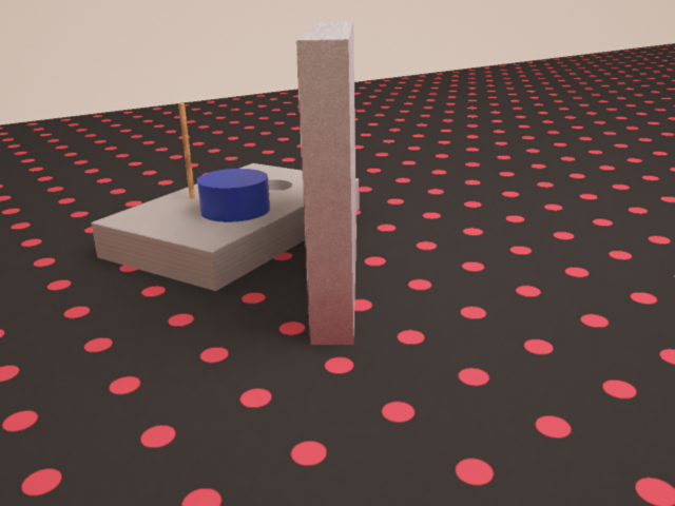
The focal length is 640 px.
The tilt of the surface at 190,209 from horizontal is 0°.
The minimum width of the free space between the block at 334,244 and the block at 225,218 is 0.6 cm.
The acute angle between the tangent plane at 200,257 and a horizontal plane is 90°.
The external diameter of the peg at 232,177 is 4.8 cm.
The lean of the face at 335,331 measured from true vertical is 0°.
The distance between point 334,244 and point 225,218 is 14.0 cm.
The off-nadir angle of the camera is 67°.
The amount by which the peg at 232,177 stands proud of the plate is 2.3 cm.
